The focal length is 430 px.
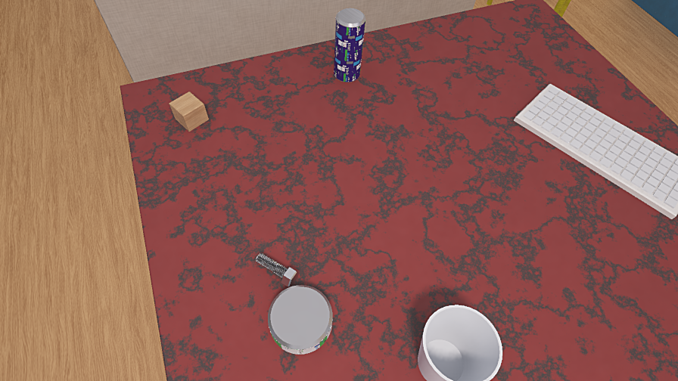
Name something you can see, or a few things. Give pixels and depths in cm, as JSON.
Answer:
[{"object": "can", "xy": [300, 319], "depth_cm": 55.2}, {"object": "cup", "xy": [459, 346], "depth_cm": 56.3}, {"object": "bolt", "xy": [278, 269], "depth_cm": 60.7}, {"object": "keyboard", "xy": [605, 147], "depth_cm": 75.8}]

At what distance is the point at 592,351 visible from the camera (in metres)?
0.579

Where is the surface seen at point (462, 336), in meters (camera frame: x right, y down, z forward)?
(0.159, 0.188, 0.547)

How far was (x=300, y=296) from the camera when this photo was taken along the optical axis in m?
0.569

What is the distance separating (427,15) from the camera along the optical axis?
1.262 metres

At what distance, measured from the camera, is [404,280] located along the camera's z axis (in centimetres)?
62.4

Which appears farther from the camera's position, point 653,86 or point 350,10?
point 653,86

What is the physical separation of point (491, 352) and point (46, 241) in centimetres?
161.4

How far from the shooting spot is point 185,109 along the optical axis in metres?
0.735

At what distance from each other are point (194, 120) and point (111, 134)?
1.286 m

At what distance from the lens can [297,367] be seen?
55.3cm

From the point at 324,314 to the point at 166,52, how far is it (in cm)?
80.9

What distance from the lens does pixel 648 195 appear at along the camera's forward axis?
2.324 feet

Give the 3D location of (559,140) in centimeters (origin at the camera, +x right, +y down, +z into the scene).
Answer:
(39.8, -9.1, 76.8)

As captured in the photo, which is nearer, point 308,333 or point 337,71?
point 308,333

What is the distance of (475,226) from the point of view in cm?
67.9

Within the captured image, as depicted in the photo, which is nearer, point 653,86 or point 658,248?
point 658,248

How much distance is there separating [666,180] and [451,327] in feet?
1.606
